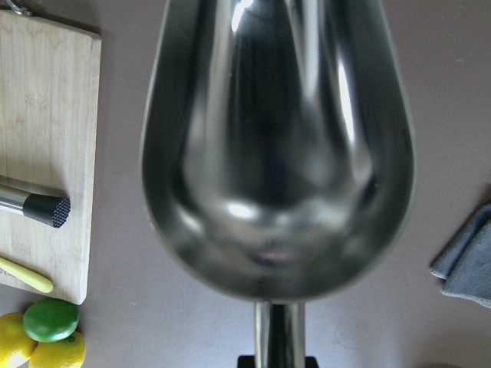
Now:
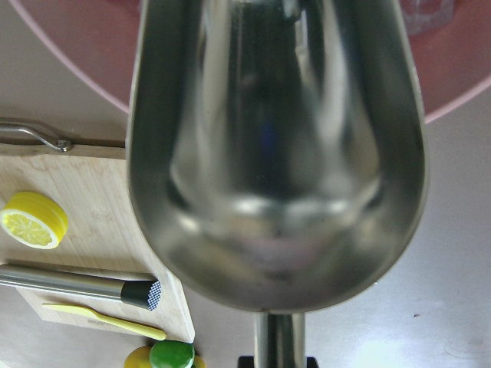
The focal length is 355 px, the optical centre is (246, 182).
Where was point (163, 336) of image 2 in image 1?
[50, 287]
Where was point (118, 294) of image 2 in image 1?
[20, 203]
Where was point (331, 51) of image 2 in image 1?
out of view
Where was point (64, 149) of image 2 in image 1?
[26, 13]
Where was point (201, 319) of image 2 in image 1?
[99, 275]
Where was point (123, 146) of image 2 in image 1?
[85, 31]
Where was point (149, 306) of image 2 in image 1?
[52, 222]
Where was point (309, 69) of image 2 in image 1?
out of view
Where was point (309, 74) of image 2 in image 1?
out of view
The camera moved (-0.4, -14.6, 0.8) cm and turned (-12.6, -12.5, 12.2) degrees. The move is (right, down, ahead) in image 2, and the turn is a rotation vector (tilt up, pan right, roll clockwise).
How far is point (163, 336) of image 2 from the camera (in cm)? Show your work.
Same point in image 1: (50, 287)
Lens distortion: small
Without the rotation = (50, 287) rotated by (12.6, 12.5, -12.2) degrees = (162, 228)
Disparity in y = 228 − 336 = -108 px
Pixels from centre = 228 − 182 = 46 px
Depth = (focal length × move down − pixels from centre × move ahead) / disparity = (355 × (-14.6) − 46 × 0.8) / (-108) = (-5183 − 36.8) / (-108) = -5219.8 / (-108) = 48.3 cm
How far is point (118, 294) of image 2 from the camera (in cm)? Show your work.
Same point in image 1: (20, 203)
Lens distortion: small
Without the rotation = (20, 203) rotated by (12.6, 12.5, -12.2) degrees = (117, 162)
Disparity in y = 162 − 294 = -132 px
Pixels from centre = 162 − 182 = -20 px
Depth = (focal length × move down − pixels from centre × move ahead) / disparity = (355 × (-14.6) − (-20) × 0.8) / (-132) = (-5183 − (-16)) / (-132) = -5167 / (-132) = 39.1 cm
